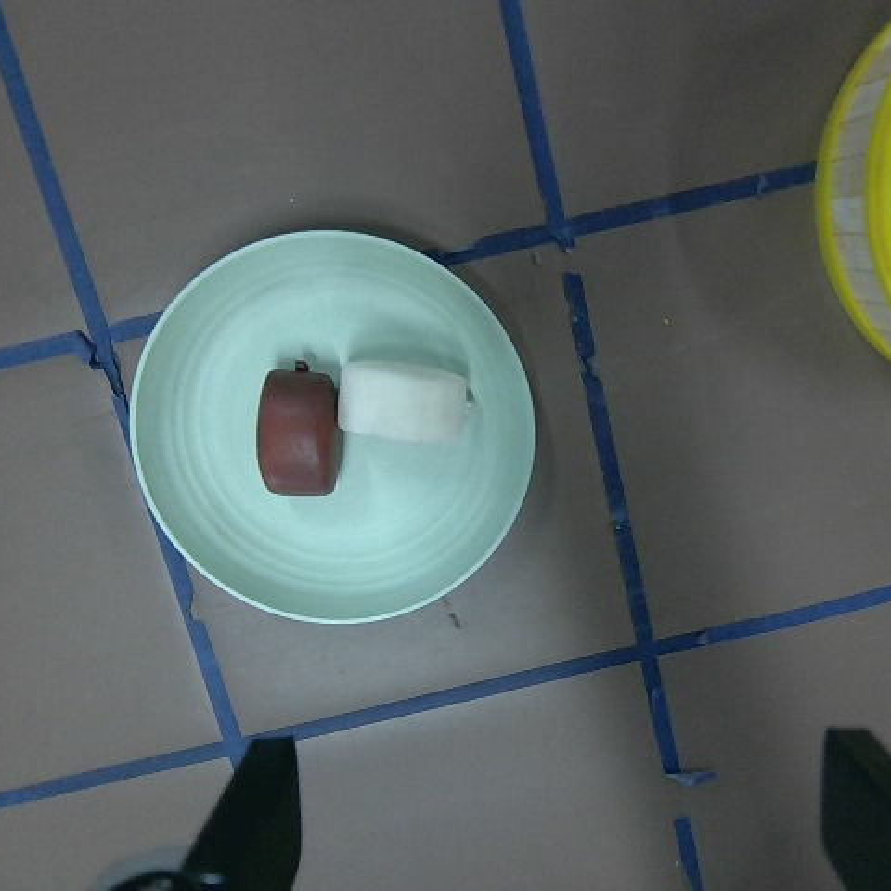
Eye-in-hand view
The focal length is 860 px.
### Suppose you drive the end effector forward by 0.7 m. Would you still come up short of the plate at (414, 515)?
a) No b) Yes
a)

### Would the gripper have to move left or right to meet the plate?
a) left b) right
a)

